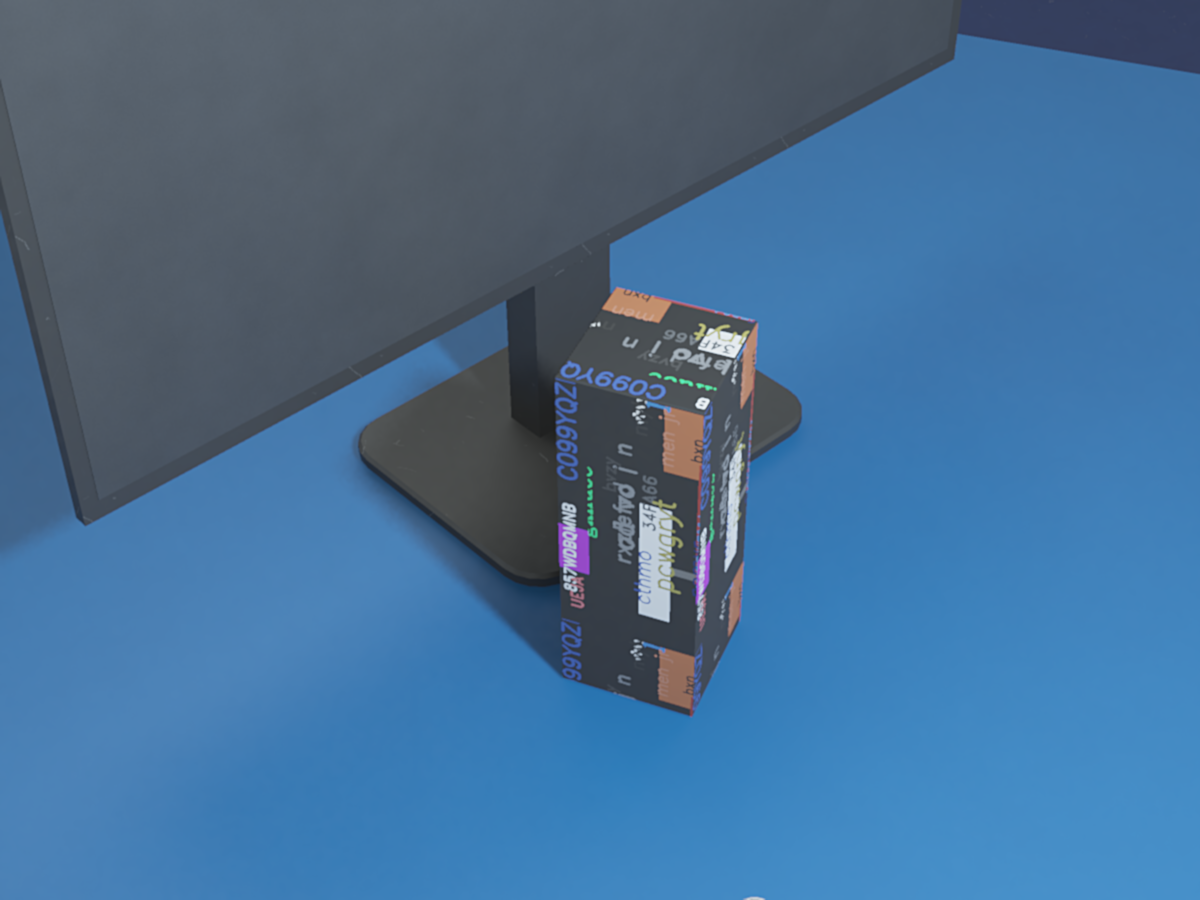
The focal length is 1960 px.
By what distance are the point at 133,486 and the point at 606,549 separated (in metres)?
0.22

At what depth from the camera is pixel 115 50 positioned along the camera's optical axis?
2.555ft

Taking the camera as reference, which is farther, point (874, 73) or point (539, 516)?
point (874, 73)

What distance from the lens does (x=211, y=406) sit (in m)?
0.91

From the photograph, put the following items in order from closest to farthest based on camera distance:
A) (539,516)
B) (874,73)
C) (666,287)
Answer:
(539,516) < (874,73) < (666,287)

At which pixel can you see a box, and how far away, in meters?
(653, 496), 0.887 meters

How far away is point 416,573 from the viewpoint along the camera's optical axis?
105.1 centimetres

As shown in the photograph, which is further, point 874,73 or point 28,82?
point 874,73

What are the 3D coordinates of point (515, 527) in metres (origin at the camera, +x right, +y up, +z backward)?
(-0.046, -0.042, -1.063)

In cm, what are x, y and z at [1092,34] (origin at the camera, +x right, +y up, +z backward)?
(84.3, 71.1, -336.1)

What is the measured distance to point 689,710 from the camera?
97.0 centimetres

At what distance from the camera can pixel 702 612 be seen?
0.94m

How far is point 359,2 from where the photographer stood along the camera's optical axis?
854 millimetres

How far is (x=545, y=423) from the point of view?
111.6 cm

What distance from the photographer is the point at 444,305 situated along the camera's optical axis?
991 millimetres

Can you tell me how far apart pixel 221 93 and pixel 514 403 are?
340 mm

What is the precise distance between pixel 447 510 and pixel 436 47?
0.915 feet

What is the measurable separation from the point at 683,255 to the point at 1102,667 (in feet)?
1.36
